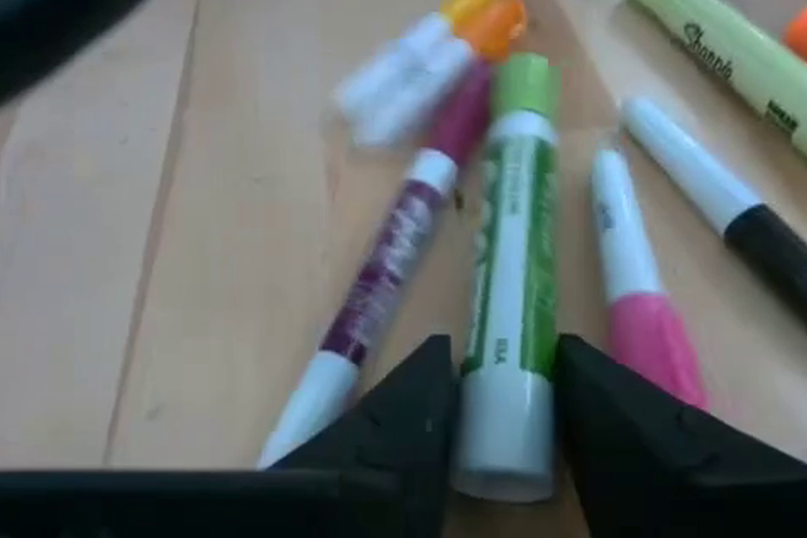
### To centre the pink marker at pixel x=636, y=288, which direction would be counterproductive to pan, left or right?
[A] left
[B] right
A

### To push the pink marker at pixel x=636, y=288 toward the purple marker at pixel x=391, y=263, should I put my hand on the right or left side of the pink marker at pixel x=636, y=288, as seen from the camera?
[A] left
[B] right
B

### Nudge the black-capped white marker at pixel x=745, y=222 a little rightward in the picture: are the orange-tipped marker at pixel x=440, y=73 and the black-capped white marker at pixel x=745, y=222 then closer together or further apart?
[A] further apart
[B] closer together
A

